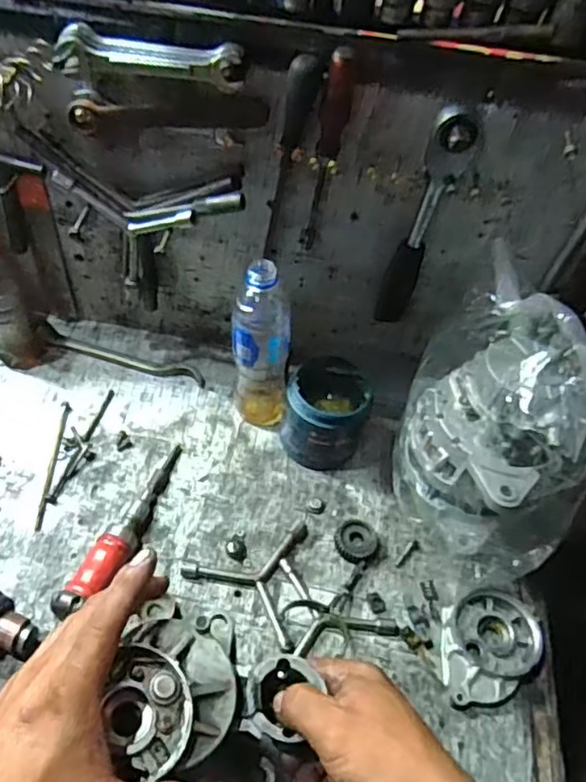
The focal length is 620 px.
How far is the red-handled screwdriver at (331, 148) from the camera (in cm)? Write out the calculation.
Opposite edges: (349, 46), (306, 250)
Physical size across the line of sight ≈ 19.3 cm
Size in pixels = √((349 − 306)² + (250 − 46)²) = 208 px
Distance = focal length × physical size ÷ size in pixels = 620 × 19.3 ÷ 208 = 57.5 cm
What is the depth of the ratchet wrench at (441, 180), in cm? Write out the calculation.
Opposite edges: (466, 106), (388, 323)
Physical size across the line of sight ≈ 22.6 cm
Size in pixels = √((466 − 388)² + (323 − 106)²) = 231 px
Distance = focal length × physical size ÷ size in pixels = 620 × 22.6 ÷ 231 = 60.7 cm
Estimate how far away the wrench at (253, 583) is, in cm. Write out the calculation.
Opposite edges: (290, 530), (290, 651)
Physical size across the line of sight ≈ 12.4 cm
Size in pixels = 651 − 530 = 121 px
Distance = focal length × physical size ÷ size in pixels = 620 × 12.4 ÷ 121 = 63.5 cm
